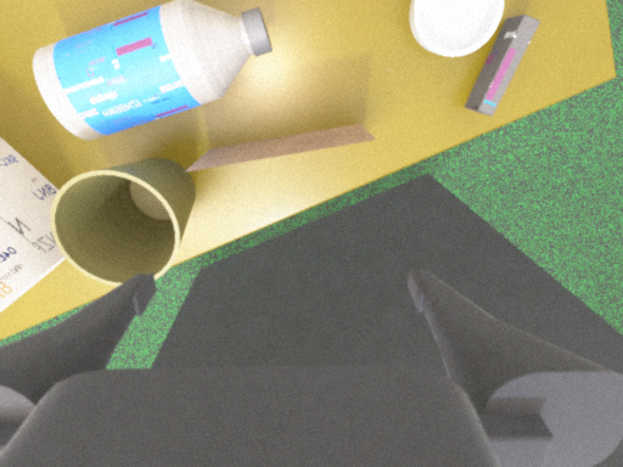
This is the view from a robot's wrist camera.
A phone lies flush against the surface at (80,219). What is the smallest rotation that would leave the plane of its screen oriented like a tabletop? 82°.
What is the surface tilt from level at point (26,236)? 90°.
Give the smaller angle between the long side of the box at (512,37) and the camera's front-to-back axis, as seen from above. 23°.
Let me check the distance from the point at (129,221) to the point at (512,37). 34cm.
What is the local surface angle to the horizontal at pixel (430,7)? 0°.
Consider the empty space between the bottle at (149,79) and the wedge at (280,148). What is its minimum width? 4cm.
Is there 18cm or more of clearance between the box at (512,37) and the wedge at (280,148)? No.
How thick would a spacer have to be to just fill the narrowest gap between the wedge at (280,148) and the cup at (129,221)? 2cm.
